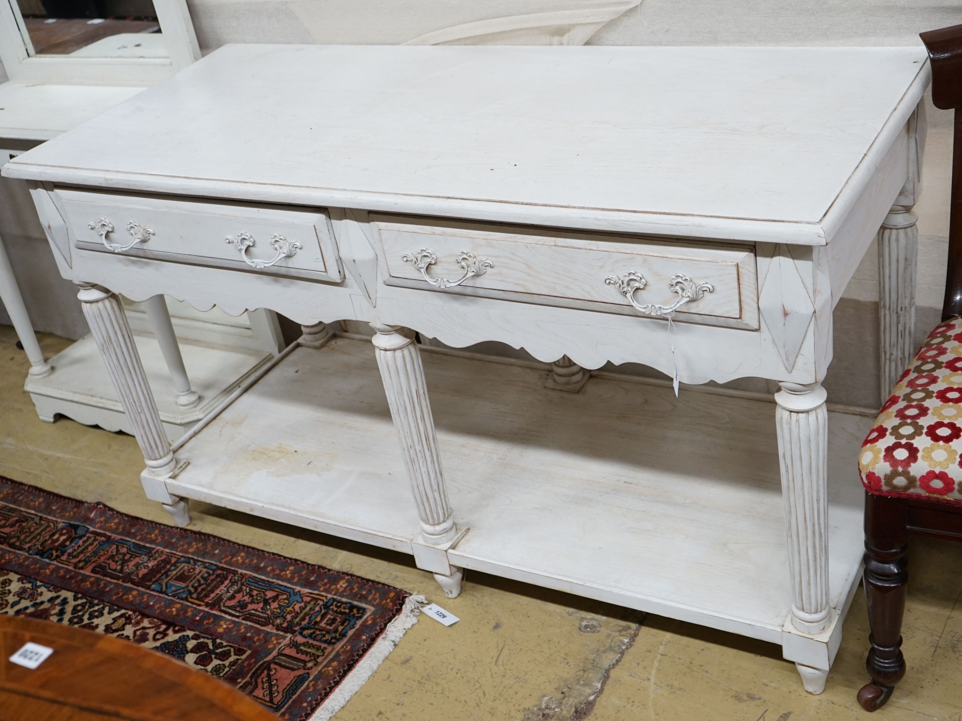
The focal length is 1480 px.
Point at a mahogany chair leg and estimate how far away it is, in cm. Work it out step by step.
Location: (885, 596)
Opposite edges: (881, 706), (887, 498)
Apparent span = sqrt((887 - 881)**2 + (706 - 498)**2) = 208 px
Physical span ~ 32.8 cm
Depth = focal length * physical span / apparent span = 1480 * 32.8 / 208 = 233.4 cm
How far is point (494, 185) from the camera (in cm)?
229.2
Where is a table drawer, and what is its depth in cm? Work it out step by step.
Location: (572, 268)
Opposite edges: (382, 247), (757, 294)
Apparent span = sqrt((757 - 382)**2 + (294 - 247)**2) = 378 px
Physical span ~ 57.9 cm
Depth = focal length * physical span / apparent span = 1480 * 57.9 / 378 = 226.7 cm
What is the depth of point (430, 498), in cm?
271.6
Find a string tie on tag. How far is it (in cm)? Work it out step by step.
Location: (672, 347)
Opposite edges: (670, 312), (676, 397)
Apparent span = sqrt((676 - 670)**2 + (397 - 312)**2) = 85 px
Physical span ~ 12.9 cm
Depth = focal length * physical span / apparent span = 1480 * 12.9 / 85 = 224.6 cm
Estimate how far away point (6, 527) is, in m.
3.330
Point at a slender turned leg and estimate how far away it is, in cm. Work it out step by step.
Location: (807, 507)
Opposite edges: (796, 383), (816, 692)
Apparent span = sqrt((816 - 796)**2 + (692 - 383)**2) = 310 px
Physical span ~ 48.0 cm
Depth = focal length * physical span / apparent span = 1480 * 48.0 / 310 = 229.2 cm
